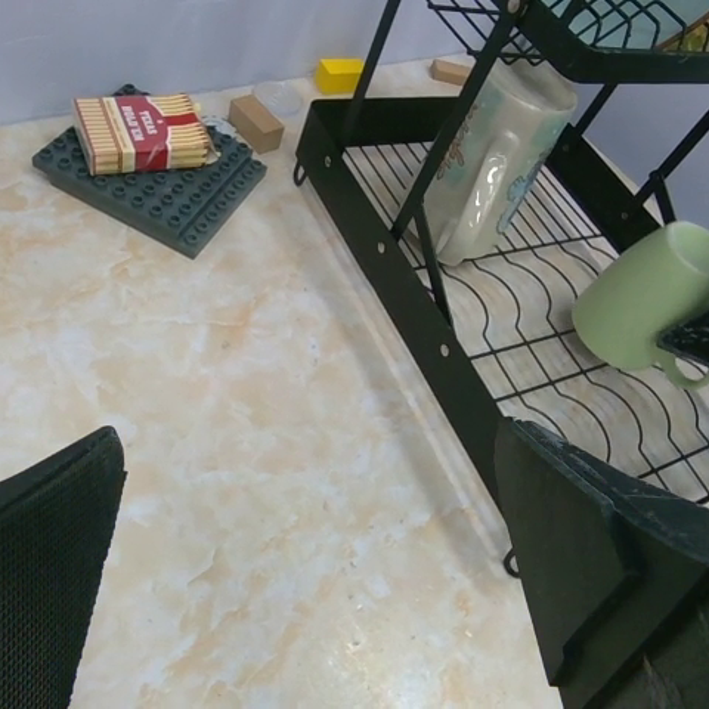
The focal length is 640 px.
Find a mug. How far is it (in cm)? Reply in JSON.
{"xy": [665, 281], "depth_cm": 45.3}
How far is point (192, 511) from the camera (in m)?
0.383
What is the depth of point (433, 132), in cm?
62.3
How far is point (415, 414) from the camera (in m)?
0.468
